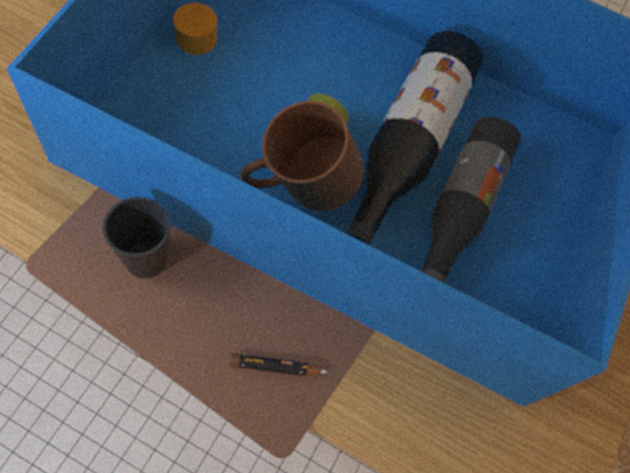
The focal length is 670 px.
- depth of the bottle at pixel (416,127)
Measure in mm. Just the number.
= 763
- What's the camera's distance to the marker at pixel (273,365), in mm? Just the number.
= 695
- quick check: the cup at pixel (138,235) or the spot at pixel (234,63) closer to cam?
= cup at pixel (138,235)
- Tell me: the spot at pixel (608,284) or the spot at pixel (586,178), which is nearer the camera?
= spot at pixel (608,284)
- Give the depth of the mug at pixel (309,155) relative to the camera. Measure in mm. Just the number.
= 748
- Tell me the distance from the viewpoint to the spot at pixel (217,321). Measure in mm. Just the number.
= 721
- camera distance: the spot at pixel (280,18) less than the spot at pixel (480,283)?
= no
